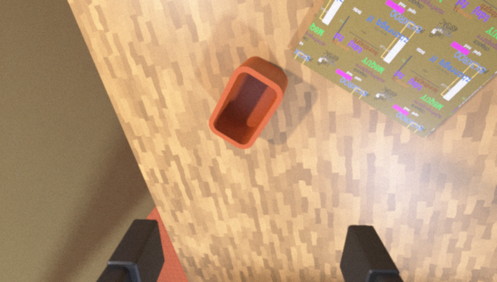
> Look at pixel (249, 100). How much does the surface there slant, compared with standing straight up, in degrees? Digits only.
90
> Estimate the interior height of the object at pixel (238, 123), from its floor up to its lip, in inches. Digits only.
1.8
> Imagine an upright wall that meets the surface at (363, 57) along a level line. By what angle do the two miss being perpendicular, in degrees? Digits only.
0
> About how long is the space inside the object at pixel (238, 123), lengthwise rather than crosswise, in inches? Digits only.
2.8
